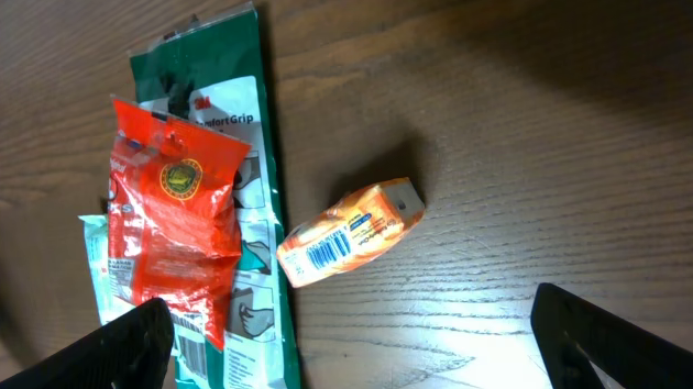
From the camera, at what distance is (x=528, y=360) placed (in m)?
0.20

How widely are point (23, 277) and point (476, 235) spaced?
506mm

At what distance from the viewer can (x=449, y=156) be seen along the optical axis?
0.20 meters

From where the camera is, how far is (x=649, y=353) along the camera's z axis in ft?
0.20

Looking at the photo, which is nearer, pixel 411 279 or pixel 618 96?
pixel 618 96

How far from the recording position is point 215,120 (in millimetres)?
244

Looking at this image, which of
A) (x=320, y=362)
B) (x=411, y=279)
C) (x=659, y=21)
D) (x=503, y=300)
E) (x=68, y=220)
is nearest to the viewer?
(x=659, y=21)

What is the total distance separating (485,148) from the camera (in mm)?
193

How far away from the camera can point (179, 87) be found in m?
0.26

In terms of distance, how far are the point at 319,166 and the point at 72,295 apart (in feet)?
1.10

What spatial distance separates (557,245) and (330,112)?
149 millimetres

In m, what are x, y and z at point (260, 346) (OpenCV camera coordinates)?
(-0.061, 0.108, 0.251)

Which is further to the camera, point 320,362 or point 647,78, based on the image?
point 320,362

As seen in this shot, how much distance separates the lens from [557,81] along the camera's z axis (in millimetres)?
175

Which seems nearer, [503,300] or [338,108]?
[503,300]

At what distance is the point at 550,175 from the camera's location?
0.18 m

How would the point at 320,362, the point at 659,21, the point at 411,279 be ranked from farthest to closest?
the point at 320,362 > the point at 411,279 > the point at 659,21

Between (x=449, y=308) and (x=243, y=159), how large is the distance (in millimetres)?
161

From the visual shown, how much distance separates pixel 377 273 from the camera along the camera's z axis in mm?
229

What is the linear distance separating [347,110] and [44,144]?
0.34m

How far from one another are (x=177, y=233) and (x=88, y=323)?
0.24 m

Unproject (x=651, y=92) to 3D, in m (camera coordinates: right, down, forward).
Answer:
(0.138, -0.046, 0.161)

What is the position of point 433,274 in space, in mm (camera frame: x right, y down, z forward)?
(52, 48, 214)
